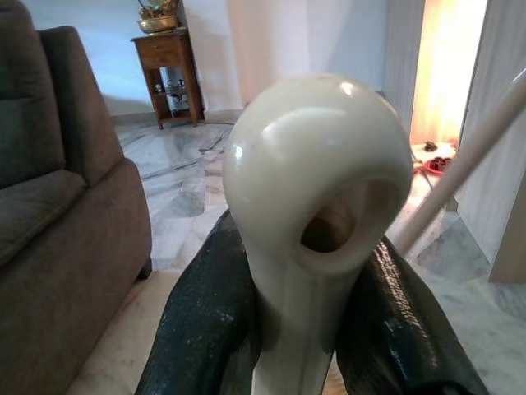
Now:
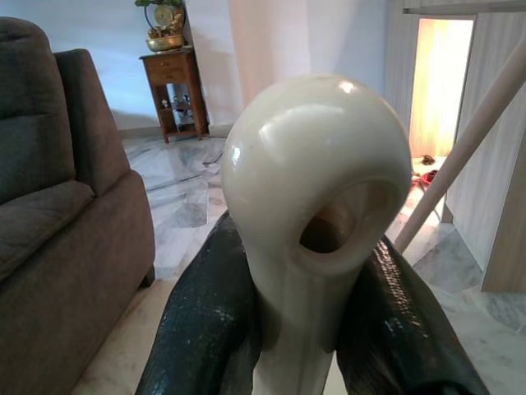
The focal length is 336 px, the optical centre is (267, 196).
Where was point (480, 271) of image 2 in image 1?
[487, 261]
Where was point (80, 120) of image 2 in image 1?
[69, 105]
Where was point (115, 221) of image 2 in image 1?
[109, 213]
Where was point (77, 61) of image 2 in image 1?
[64, 40]
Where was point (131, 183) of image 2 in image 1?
[126, 172]
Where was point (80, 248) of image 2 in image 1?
[72, 242]
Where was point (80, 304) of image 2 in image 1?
[73, 301]
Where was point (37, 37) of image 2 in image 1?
[18, 12]
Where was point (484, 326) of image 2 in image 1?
[492, 318]
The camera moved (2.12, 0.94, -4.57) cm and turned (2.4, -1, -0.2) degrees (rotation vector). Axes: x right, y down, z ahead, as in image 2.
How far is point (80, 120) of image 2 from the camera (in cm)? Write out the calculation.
In image 1: (69, 105)
Lens distortion: small
With the camera's turn undone = (69, 105) rotated by (-2.4, 1, 0.2) degrees = (79, 120)
Shift in x = 79 - 80 = -1 px, too small to triangulate
Estimated depth ≈ 87.4 cm
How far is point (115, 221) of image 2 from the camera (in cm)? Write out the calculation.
In image 1: (109, 213)
Lens distortion: small
With the camera's turn undone = (109, 213) rotated by (-2.4, 1, 0.2) degrees = (116, 226)
Shift in y = 226 - 221 = 5 px, too small to triangulate
Estimated depth ≈ 93.6 cm
